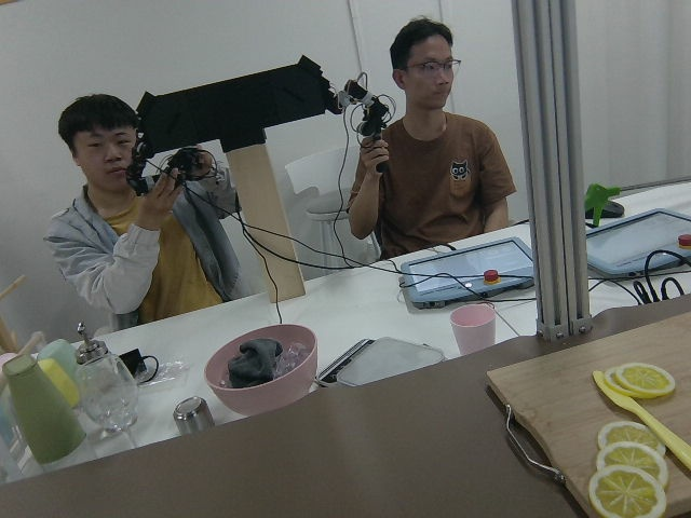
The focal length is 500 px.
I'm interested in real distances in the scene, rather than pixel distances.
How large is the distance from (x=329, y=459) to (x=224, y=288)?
114.1 cm

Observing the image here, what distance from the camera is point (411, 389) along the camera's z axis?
66.3 cm

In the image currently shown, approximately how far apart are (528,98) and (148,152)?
0.87 meters

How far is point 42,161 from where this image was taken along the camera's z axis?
2.29 metres

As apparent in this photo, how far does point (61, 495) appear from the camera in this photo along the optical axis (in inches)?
24.32

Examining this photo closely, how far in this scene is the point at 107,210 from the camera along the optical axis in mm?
1388

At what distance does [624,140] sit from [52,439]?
2777 millimetres

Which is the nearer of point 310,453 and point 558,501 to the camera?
point 558,501

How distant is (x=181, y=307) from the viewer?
152.5 cm

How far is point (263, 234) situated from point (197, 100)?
1.100 feet

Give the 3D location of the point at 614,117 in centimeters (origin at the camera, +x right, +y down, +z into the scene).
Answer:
(139.7, -75.3, 260.4)

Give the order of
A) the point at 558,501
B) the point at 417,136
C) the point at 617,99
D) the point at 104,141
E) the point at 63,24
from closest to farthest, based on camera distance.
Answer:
the point at 558,501
the point at 104,141
the point at 417,136
the point at 63,24
the point at 617,99

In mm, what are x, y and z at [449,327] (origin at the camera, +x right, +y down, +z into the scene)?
(203, 129, 984)

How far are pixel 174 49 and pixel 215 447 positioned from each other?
82.12 inches

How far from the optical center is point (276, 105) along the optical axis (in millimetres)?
1128

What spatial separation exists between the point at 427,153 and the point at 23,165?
6.078 feet

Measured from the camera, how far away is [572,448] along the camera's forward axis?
1.611 ft

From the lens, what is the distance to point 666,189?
137.3 cm

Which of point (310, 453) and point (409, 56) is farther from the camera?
point (409, 56)

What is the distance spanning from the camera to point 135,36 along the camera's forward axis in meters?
2.20

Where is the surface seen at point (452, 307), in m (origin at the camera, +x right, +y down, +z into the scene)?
(0.224, 0.095, 1.053)

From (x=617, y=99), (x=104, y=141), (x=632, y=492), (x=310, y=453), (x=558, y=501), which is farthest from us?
(x=617, y=99)
